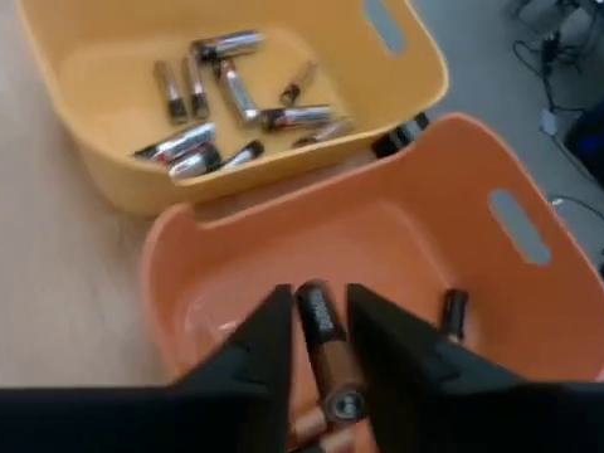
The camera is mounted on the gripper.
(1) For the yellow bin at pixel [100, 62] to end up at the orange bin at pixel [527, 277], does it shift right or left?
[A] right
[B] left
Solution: [A] right
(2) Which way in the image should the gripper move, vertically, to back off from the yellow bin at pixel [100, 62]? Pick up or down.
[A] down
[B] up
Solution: [A] down
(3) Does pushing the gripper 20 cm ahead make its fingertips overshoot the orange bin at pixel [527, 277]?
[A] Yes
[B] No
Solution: [A] Yes
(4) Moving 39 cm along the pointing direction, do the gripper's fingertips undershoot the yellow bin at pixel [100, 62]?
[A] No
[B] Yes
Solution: [A] No
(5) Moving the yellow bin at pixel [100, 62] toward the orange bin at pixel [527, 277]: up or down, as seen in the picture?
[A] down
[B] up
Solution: [A] down
